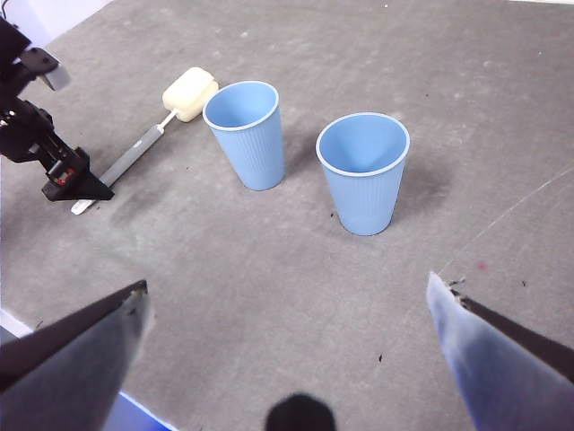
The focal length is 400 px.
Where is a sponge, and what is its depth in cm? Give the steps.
Pixel: (186, 96)
Edges: (174, 110), (210, 74)
Apparent size = √((210 - 174)² + (110 - 74)²) = 51 px
True size ≈ 7.4 cm
Depth = focal length · true size / apparent size = 400 · 7.4 / 51 = 58.0 cm
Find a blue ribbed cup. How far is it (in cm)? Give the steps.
Pixel: (363, 147)
Edges: (343, 225), (370, 113)
Apparent size = √((370 - 343)² + (225 - 113)²) = 115 px
True size ≈ 11.6 cm
Depth = focal length · true size / apparent size = 400 · 11.6 / 115 = 40.3 cm
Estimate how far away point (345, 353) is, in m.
0.353
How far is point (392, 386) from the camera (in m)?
0.089
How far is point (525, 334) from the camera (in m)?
0.076
